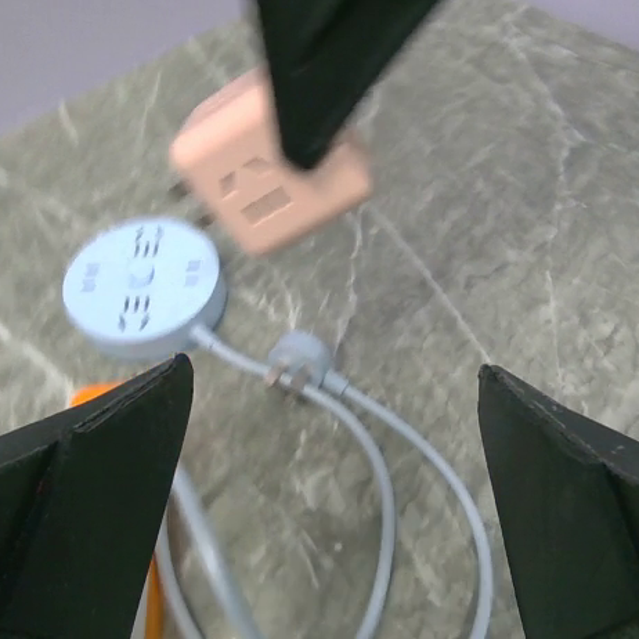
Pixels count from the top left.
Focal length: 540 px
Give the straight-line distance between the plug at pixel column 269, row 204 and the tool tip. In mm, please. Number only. 81
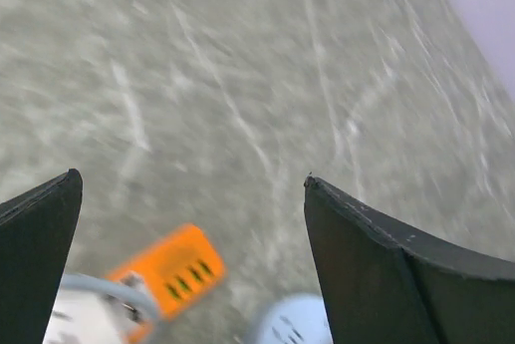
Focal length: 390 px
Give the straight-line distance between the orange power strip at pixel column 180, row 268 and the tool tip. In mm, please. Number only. 172
